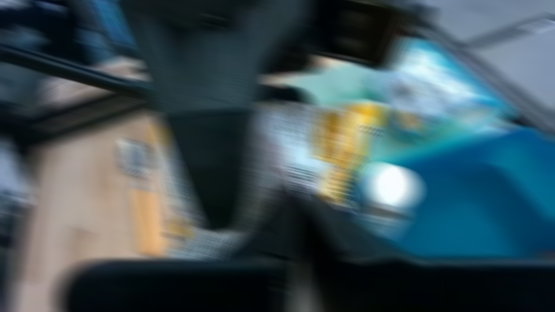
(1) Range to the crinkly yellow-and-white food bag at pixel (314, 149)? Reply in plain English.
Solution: The camera's distance to the crinkly yellow-and-white food bag at pixel (314, 149) comes out to 99 millimetres.
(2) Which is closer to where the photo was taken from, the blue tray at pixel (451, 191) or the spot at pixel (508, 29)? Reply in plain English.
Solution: The blue tray at pixel (451, 191) and the spot at pixel (508, 29) differ in depth, and the closer of them is the blue tray at pixel (451, 191).
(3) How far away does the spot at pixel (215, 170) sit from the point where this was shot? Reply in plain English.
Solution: Along the camera's viewing axis, the spot at pixel (215, 170) is 84 millimetres out.
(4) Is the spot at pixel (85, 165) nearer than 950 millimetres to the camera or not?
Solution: Yes.
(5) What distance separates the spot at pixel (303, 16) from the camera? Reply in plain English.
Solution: Along the camera's viewing axis, the spot at pixel (303, 16) is 93 millimetres out.
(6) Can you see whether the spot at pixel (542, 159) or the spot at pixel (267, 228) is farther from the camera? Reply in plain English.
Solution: Ranking the spot at pixel (542, 159) and the spot at pixel (267, 228) by depth, the farther comes out as the spot at pixel (542, 159).
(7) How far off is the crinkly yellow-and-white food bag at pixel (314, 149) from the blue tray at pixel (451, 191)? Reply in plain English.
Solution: The 3D distance between the blue tray at pixel (451, 191) and the crinkly yellow-and-white food bag at pixel (314, 149) comes to 352 millimetres.
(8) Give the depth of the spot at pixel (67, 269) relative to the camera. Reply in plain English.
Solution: The scene depth at the spot at pixel (67, 269) is 362 millimetres.
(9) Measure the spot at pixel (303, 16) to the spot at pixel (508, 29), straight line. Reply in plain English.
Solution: Straight-line distance, the spot at pixel (303, 16) to the spot at pixel (508, 29): 2474 millimetres.
